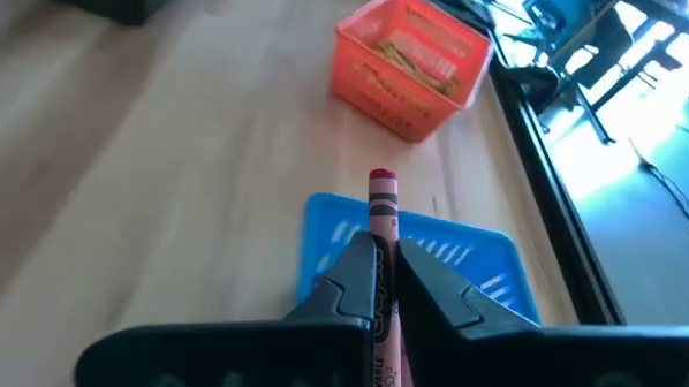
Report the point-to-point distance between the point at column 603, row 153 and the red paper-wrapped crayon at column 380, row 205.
Estimated: 9.6ft.
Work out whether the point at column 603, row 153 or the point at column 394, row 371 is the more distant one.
The point at column 603, row 153, by depth.
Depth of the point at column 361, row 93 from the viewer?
Roughly 1.0ft.
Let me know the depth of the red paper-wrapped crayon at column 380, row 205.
It's roughly 0.3ft from the lens.
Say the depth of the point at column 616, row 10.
I'd say 7.2ft.
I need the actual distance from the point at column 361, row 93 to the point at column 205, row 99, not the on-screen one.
Roughly 0.4ft in a straight line.
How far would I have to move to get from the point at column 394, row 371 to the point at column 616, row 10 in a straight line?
Looks like 9.6ft.
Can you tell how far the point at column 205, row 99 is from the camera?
About 0.9ft.
